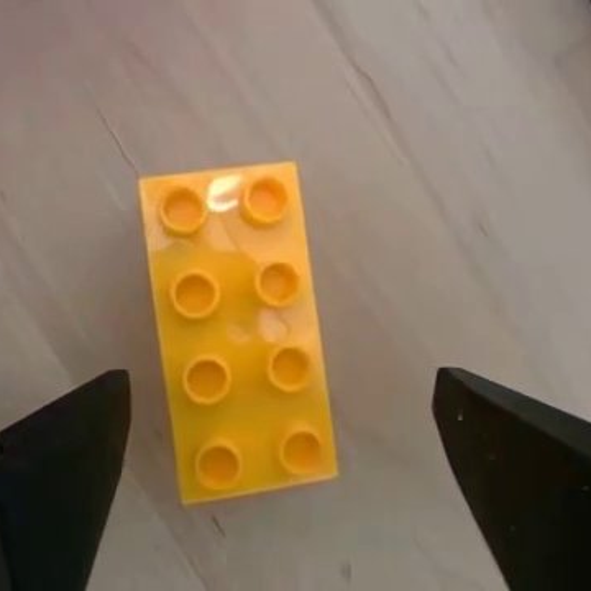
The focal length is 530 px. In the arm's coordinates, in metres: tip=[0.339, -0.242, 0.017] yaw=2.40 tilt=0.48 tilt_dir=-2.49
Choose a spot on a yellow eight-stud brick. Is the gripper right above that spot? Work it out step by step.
Yellow eight-stud brick: at (235, 329)
Where the gripper would land: (280, 389)
Offset right in the image: about -0.010 m
Offset up in the image: about 0.012 m
Image right, in the arm's axes = (cos(yaw), sin(yaw)) = (cos(2.40), sin(2.40)) = (-0.737, 0.675)
Image up, in the arm's axes = (-sin(yaw), cos(yaw)) = (-0.675, -0.737)
Move = offset right * image right + offset up * image up = -0.010 * (-0.737, 0.675) + 0.012 * (-0.675, -0.737) = (-0.001, -0.016) m
Goal = tip + move = (0.339, -0.242) + (-0.001, -0.016) = (0.338, -0.258) m
Length of the move = sqrt((-0.001)^2 + (-0.016)^2) = 0.016 m
Lined up (within 0.02 m)? 0.016 < 0.02, so yes
